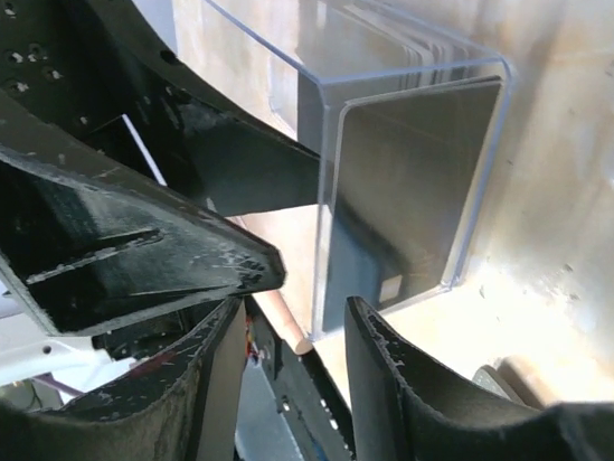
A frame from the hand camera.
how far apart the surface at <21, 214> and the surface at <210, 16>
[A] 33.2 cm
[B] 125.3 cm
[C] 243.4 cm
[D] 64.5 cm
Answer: A
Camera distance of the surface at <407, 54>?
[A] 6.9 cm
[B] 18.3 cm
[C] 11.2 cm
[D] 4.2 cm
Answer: B
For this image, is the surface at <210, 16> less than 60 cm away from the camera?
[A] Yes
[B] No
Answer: A
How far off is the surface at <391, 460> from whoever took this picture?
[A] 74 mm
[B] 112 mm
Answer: A
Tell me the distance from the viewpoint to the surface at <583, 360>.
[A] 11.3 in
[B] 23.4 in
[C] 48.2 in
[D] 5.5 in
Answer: D
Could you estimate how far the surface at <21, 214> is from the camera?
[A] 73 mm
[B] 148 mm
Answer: B
